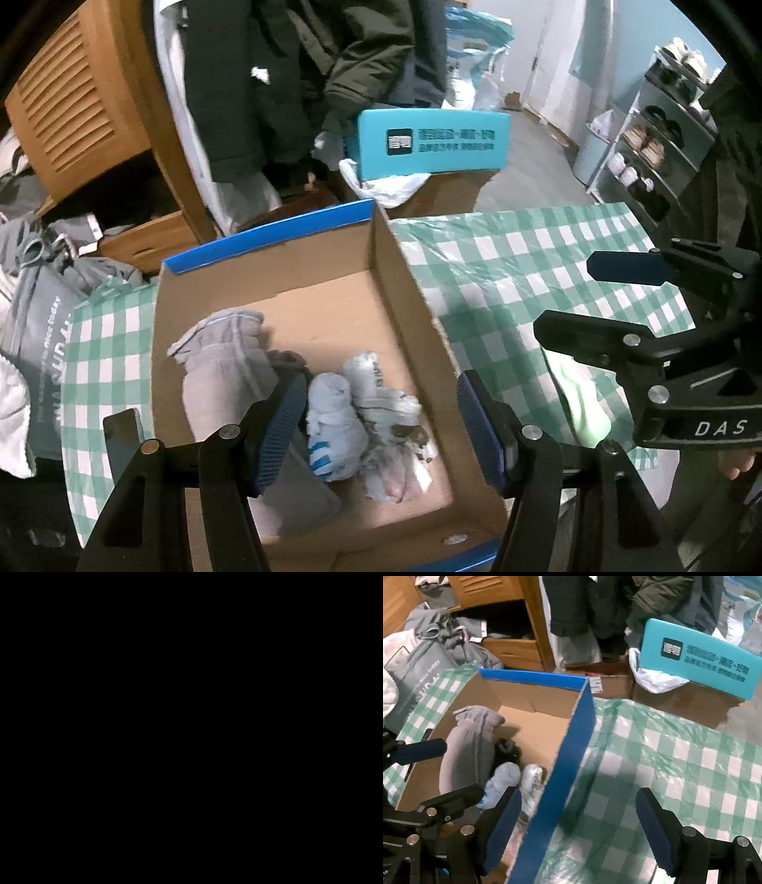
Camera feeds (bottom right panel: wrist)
Determine whether the green checked tablecloth at [701, 776] or the teal box at [701, 663] is closer to the camera. Format: JSON
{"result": "green checked tablecloth"}
At what distance from the camera does the grey cloth at [469, 750] appear, in millimetres? Format: JSON
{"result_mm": 276}
Tell me the distance from the camera to the spot at [409, 768]. Give it in millimetres. Format: JSON
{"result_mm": 385}
Which is at a greater distance from the camera, the spot at [661, 667] or the spot at [500, 753]? Format: JSON
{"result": "spot at [661, 667]"}
What is the depth separation between the spot at [530, 828] and the spot at [541, 661], the farther of the two, in millimetres? Format: JSON
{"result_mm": 700}
How far is the spot at [424, 678] from where the picture was taken, in millimetres? Format: JSON
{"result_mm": 514}
distance camera the spot at [687, 744]
Give it in millimetres. Format: JSON
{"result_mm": 308}
